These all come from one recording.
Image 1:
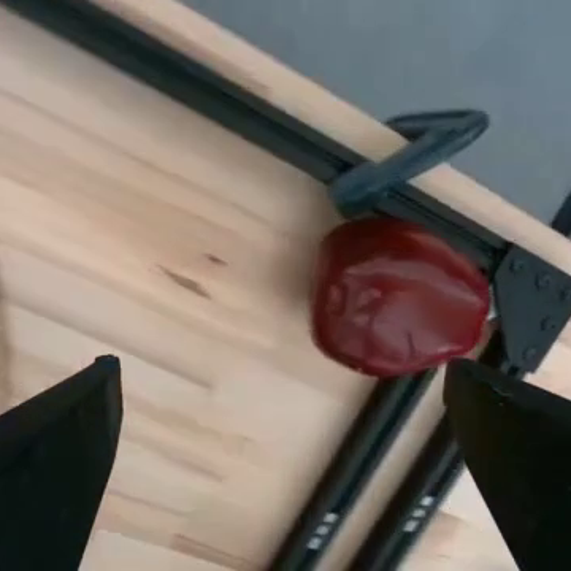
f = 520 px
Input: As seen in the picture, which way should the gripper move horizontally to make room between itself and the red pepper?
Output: left
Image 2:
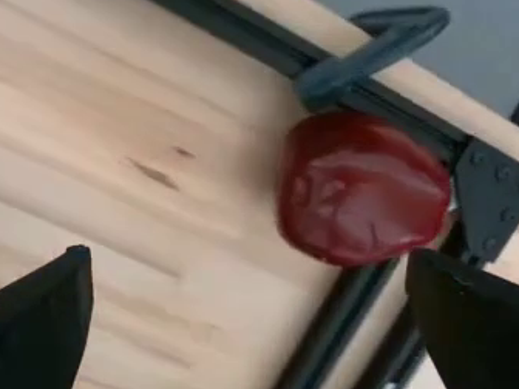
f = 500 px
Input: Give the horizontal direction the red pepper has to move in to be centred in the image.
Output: left
